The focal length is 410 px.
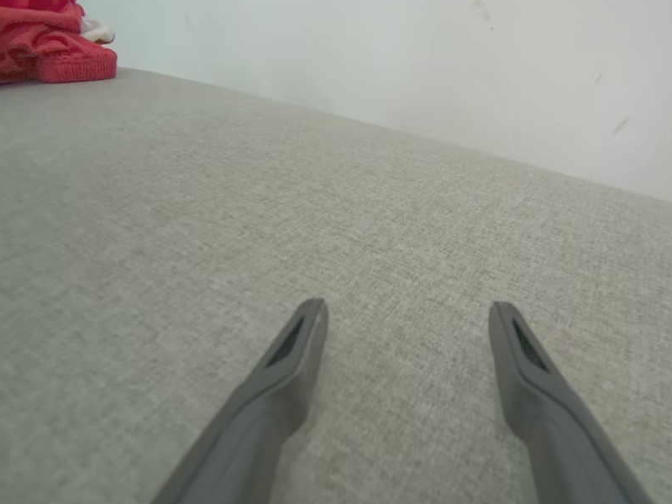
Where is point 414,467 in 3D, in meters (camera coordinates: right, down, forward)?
(0.016, 0.044, 0.080)

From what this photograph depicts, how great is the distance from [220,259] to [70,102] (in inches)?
9.32

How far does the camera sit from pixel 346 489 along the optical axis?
3.07 inches

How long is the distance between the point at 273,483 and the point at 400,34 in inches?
18.50

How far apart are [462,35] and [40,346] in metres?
0.430

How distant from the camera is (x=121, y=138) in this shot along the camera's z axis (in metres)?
0.239

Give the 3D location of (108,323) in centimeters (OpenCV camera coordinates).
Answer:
(-6.0, 2.0, 12.0)

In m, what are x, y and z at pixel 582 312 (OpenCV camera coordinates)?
(0.075, 0.018, 0.114)

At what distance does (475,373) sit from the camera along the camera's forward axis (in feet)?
0.321

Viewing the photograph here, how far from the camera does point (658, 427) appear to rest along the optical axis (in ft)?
0.267

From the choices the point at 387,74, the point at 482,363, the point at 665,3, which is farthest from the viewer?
the point at 387,74

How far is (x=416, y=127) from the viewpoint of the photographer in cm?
48.5

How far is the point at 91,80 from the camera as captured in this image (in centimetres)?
37.7

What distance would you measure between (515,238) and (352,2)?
0.419 metres

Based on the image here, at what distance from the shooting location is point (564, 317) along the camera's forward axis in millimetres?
113

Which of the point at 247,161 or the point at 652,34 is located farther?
the point at 652,34

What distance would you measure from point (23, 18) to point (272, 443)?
1.307 ft

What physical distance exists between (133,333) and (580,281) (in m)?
0.136

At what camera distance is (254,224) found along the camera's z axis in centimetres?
15.9

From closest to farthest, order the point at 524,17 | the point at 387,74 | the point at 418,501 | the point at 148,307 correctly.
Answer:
the point at 418,501 < the point at 148,307 < the point at 524,17 < the point at 387,74

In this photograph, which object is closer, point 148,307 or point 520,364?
point 520,364

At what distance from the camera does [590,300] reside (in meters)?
0.119

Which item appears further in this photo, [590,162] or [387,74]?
[387,74]
